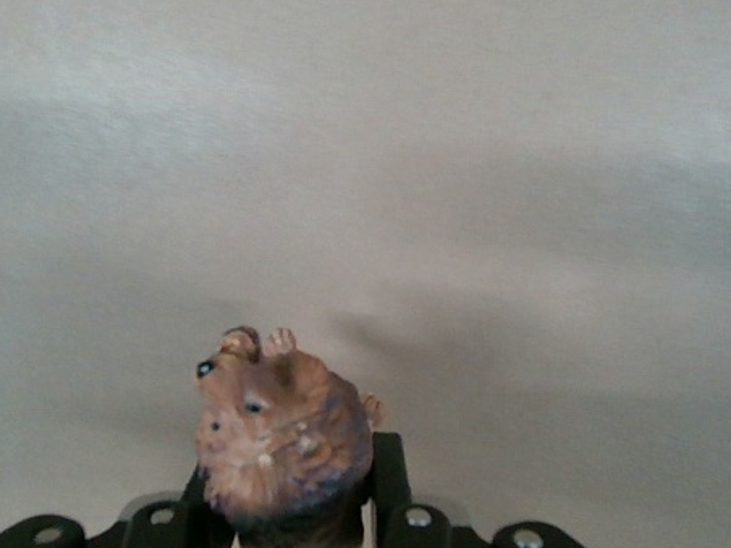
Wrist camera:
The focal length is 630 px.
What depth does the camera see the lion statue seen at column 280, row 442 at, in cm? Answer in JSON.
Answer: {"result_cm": 11.6}
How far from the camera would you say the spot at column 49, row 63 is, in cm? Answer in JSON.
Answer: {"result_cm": 20.4}
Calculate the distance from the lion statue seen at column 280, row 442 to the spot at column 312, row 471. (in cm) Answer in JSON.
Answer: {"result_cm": 0.8}
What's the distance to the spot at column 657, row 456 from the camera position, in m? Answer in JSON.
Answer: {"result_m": 0.208}
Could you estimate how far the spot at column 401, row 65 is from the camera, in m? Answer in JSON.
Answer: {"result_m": 0.193}
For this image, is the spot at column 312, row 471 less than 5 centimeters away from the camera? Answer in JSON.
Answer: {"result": false}
